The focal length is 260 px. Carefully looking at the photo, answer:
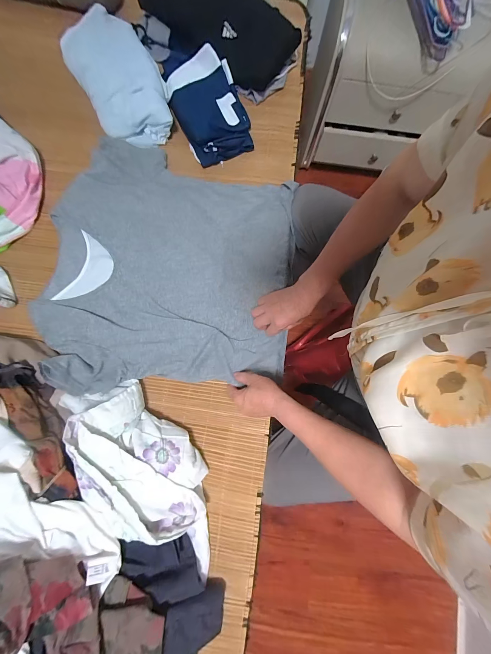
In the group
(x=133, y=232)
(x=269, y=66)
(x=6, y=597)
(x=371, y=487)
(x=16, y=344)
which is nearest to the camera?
(x=371, y=487)

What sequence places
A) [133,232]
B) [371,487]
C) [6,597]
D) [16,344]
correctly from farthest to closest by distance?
[133,232], [16,344], [6,597], [371,487]

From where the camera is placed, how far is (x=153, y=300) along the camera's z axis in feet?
1.878

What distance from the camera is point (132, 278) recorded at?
22.97 inches

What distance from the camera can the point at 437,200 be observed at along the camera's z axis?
0.248 m

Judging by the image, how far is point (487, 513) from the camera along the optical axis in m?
0.160

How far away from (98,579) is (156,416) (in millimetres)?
245

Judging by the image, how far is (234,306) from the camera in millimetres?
572

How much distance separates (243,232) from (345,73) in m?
0.579

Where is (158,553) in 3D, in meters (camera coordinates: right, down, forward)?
(-0.146, 0.382, 0.443)

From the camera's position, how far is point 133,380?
0.541 metres

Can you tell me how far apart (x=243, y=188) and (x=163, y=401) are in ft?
1.672

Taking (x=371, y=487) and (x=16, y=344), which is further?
(x=16, y=344)

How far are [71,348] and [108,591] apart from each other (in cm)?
41.3

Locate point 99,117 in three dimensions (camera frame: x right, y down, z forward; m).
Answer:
(-0.346, -0.498, 0.627)

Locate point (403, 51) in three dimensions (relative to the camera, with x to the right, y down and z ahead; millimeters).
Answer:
(421, -734, 700)

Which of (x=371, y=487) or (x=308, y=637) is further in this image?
(x=308, y=637)

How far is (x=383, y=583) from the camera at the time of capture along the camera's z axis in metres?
0.863

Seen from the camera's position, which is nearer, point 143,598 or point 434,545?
point 434,545

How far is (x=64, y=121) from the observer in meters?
0.648

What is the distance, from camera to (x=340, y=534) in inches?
34.62

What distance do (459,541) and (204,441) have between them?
39.8cm

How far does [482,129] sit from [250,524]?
0.599m
